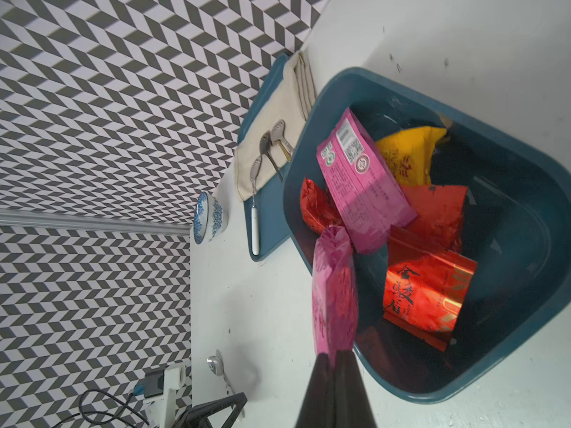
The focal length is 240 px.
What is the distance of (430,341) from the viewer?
169 mm

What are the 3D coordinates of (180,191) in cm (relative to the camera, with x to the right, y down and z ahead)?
(-30.6, -6.1, 76.1)

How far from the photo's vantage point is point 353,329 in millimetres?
93

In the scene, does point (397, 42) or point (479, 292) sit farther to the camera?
point (397, 42)

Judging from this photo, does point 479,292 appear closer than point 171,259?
Yes

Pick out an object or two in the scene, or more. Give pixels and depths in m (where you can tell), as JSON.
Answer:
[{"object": "long pink tea bag", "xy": [333, 292]}, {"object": "dark teal storage box", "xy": [553, 259]}, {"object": "printed label", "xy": [359, 178], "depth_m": 0.200}]

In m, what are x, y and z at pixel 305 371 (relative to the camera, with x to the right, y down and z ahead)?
(0.028, 0.194, 0.307)

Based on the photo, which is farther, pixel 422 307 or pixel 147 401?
pixel 147 401

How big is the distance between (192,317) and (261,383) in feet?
1.322

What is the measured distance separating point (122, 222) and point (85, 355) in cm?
34.8

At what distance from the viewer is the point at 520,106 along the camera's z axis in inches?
6.09

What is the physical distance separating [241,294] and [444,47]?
1.511 feet

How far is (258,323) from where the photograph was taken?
41.5cm

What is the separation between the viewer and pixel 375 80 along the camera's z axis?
18.0 cm

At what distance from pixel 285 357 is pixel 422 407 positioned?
0.657 feet

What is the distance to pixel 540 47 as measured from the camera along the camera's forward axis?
150 millimetres

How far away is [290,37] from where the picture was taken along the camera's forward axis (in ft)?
1.374

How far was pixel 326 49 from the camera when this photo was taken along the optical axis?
13.67 inches
